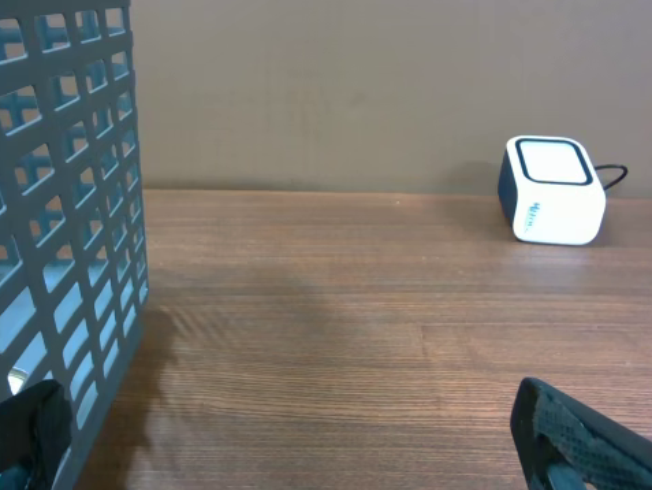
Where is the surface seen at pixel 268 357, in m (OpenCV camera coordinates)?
(-0.045, 0.088, 0.346)

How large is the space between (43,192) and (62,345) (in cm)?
7.3

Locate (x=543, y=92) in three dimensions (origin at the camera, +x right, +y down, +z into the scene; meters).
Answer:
(0.275, -0.194, 0.582)

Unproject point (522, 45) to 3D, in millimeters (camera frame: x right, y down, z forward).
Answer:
(238, -242, 555)

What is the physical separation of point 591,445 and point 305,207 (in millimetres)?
522

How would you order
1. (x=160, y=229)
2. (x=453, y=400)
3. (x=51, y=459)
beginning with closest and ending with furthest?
(x=51, y=459) → (x=453, y=400) → (x=160, y=229)

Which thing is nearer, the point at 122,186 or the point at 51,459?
the point at 51,459

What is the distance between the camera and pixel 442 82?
0.575 metres

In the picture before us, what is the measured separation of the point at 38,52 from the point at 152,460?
231 millimetres

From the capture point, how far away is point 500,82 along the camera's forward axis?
1.890 feet

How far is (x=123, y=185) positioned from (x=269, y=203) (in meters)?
0.326

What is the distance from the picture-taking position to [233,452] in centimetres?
27.4

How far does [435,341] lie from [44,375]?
0.283 m

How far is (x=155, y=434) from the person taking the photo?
0.921 feet

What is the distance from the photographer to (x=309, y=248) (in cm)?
49.3

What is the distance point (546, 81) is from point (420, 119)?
15.8 cm

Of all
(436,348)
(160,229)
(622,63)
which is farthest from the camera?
(622,63)

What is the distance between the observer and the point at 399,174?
635mm

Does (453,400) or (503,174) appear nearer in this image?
(453,400)

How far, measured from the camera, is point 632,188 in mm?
646

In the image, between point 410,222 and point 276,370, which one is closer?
point 276,370

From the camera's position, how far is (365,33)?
0.545 m

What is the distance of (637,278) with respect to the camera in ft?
1.512
